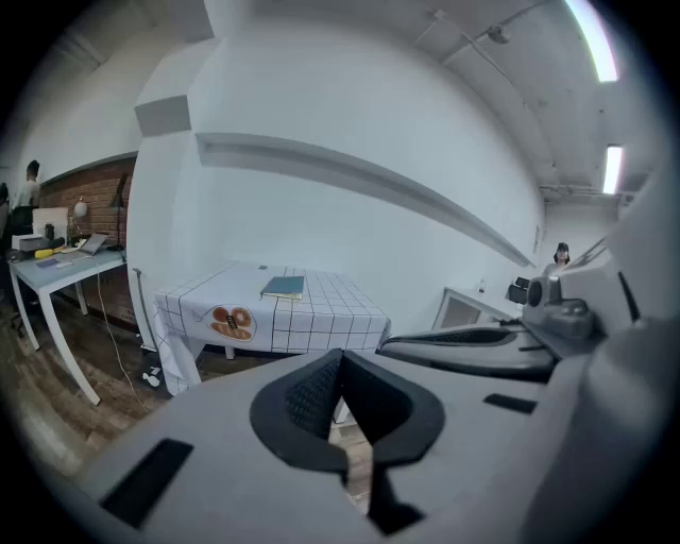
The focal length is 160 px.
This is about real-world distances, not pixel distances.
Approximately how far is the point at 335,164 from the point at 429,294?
1369 mm

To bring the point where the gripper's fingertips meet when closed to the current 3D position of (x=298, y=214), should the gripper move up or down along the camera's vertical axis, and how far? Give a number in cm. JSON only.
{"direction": "up", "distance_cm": 41.2}

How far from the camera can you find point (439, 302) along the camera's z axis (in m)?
1.480

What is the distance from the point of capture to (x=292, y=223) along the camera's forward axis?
3.120 ft

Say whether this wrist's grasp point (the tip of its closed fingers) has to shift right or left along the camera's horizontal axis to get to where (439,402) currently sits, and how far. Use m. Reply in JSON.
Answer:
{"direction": "right", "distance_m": 0.028}

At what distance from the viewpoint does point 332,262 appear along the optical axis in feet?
3.537

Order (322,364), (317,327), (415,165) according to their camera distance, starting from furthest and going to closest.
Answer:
(415,165)
(317,327)
(322,364)

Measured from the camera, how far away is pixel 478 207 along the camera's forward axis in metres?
1.153

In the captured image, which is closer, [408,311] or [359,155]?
[359,155]

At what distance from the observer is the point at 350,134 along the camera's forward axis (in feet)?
2.501

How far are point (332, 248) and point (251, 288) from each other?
61.1cm

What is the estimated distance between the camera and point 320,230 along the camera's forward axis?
100.6cm

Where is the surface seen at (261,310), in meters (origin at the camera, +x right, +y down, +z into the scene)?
(-0.225, 0.112, 0.426)

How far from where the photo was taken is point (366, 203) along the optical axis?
104.5cm

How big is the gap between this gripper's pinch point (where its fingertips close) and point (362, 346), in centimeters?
49.0

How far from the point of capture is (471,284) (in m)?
1.592

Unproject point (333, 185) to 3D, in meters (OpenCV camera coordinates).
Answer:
(-0.047, -0.557, 0.959)

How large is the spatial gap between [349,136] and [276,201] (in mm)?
576

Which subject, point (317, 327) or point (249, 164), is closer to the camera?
point (317, 327)

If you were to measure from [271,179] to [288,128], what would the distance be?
31.1cm

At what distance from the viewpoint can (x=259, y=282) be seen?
2.108 ft

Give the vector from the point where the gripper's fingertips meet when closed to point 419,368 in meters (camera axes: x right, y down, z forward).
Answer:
(0.033, -0.002, -0.038)

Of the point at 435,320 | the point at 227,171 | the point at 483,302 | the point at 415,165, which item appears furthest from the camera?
the point at 435,320

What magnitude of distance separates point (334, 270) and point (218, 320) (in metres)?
0.784

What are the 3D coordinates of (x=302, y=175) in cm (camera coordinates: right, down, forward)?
(-23.7, -59.5, 89.4)

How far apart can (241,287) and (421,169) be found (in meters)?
1.258

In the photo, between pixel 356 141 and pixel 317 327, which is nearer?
pixel 317 327
